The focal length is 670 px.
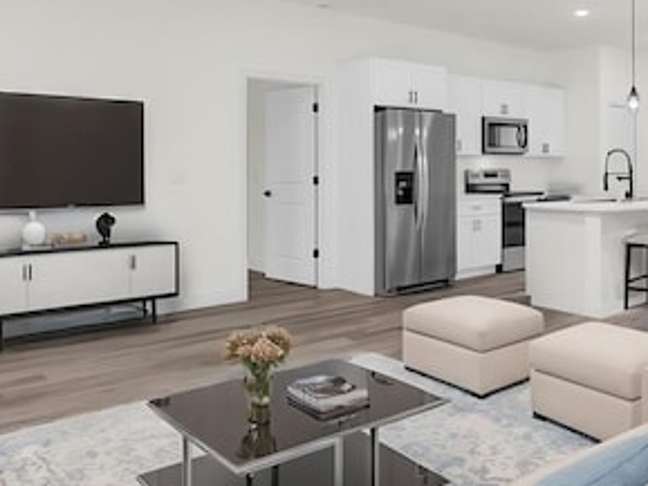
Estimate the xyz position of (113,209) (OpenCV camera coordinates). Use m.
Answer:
(-1.62, -0.30, 5.80)

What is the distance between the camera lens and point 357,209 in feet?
22.2

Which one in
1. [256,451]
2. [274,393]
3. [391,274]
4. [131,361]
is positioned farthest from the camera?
[391,274]

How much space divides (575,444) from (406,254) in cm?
378

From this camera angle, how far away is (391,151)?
21.3ft

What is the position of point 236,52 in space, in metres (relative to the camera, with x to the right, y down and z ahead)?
(-0.75, -1.73, 6.19)

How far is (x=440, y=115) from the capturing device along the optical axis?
6822 millimetres

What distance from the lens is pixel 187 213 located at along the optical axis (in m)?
6.09

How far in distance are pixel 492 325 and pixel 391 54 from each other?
4.32 m

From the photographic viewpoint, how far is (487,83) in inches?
294

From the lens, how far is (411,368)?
162 inches

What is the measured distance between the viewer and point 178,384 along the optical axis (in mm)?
4199

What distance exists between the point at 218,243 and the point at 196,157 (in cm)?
77

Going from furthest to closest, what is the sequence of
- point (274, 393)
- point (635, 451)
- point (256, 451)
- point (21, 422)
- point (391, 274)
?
point (391, 274)
point (21, 422)
point (274, 393)
point (256, 451)
point (635, 451)

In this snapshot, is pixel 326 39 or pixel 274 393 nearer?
pixel 274 393

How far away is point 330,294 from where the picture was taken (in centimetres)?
678

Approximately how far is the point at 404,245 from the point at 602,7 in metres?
3.04

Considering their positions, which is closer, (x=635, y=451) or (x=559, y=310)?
(x=635, y=451)

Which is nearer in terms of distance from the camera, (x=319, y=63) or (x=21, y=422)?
(x=21, y=422)

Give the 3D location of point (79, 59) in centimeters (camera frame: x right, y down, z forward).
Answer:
(-183, -144, 554)

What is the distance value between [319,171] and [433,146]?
121 centimetres

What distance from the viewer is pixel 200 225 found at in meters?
6.16

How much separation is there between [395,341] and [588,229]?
1824 mm
